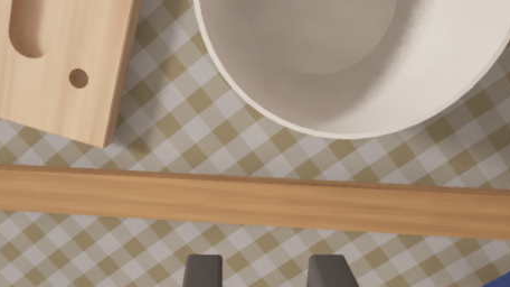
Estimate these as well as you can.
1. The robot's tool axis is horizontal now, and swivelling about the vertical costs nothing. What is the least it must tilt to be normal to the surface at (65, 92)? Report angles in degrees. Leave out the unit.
90
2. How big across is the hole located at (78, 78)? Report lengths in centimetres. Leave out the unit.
0.7
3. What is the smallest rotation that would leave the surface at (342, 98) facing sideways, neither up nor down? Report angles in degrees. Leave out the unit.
15
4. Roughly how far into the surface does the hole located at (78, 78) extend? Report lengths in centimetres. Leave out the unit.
0.4
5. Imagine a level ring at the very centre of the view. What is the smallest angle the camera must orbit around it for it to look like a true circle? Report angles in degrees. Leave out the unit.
17
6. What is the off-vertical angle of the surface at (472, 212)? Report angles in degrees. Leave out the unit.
90
